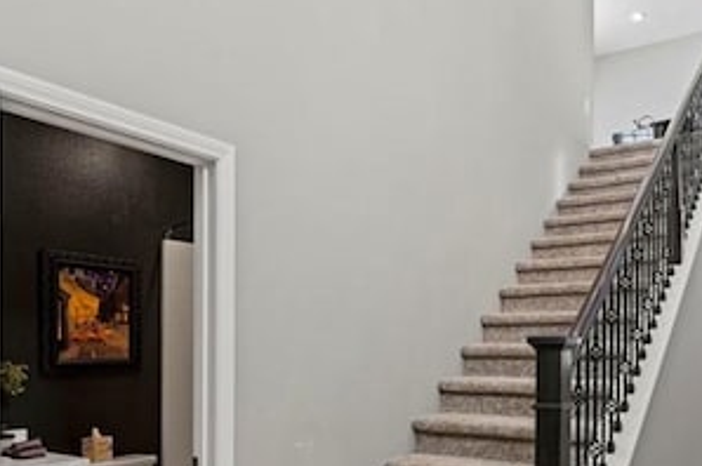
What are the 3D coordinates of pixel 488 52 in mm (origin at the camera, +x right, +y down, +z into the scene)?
(914, -1150, 4594)

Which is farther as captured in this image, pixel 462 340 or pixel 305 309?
pixel 462 340

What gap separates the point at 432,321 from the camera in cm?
374

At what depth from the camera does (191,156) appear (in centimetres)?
262

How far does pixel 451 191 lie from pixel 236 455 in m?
2.06

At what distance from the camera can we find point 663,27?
8.87 meters

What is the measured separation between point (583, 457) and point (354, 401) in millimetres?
1111

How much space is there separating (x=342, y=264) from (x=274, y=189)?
0.50m

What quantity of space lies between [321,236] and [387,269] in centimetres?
51

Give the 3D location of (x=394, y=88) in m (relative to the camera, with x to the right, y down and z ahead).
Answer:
(0.24, -0.72, 3.66)

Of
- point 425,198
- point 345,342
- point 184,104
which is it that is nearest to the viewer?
point 184,104

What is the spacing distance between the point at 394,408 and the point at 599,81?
25.6 ft

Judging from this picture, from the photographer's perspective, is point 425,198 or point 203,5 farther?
point 425,198

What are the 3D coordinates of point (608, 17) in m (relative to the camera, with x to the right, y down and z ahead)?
(3.31, -2.73, 8.85)

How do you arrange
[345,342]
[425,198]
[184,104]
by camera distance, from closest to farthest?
[184,104], [345,342], [425,198]

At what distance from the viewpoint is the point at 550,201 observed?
17.2 ft

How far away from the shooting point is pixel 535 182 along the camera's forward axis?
5040 millimetres

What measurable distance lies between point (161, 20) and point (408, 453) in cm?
220

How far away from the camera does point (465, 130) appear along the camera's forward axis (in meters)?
4.25

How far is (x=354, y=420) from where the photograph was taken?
3136 mm

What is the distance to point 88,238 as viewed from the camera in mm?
4153

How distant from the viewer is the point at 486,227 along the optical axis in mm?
4358

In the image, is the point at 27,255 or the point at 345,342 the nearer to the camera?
the point at 345,342
